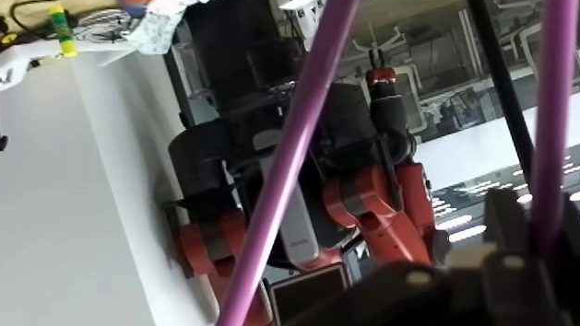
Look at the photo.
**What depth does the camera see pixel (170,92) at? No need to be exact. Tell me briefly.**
The range from the camera to pixel (170,92) is 9 ft.

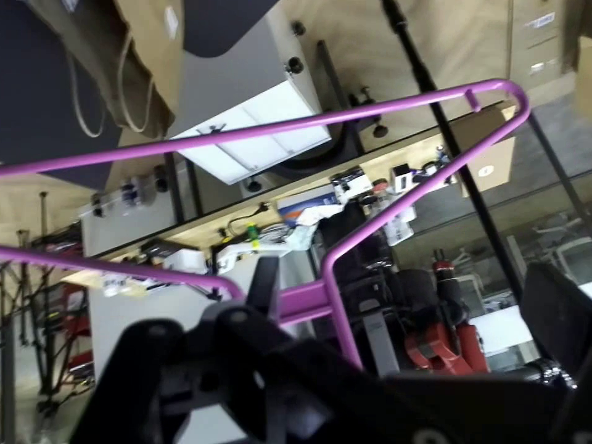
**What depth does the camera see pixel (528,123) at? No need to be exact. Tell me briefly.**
The range from the camera to pixel (528,123) is 11 ft.

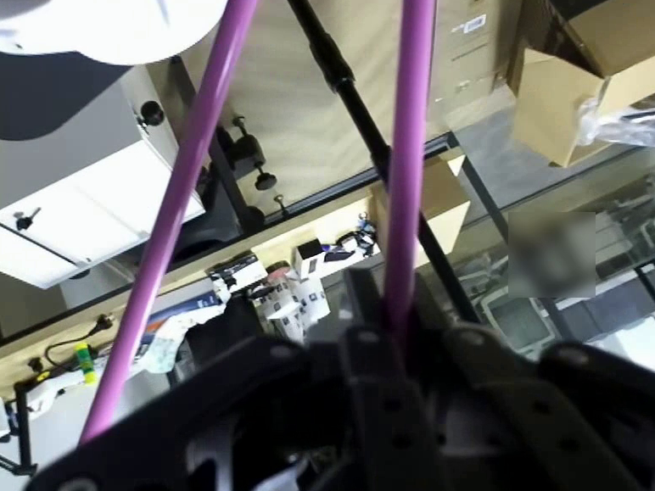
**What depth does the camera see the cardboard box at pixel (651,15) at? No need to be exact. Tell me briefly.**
The range from the camera to the cardboard box at pixel (651,15) is 7 ft.

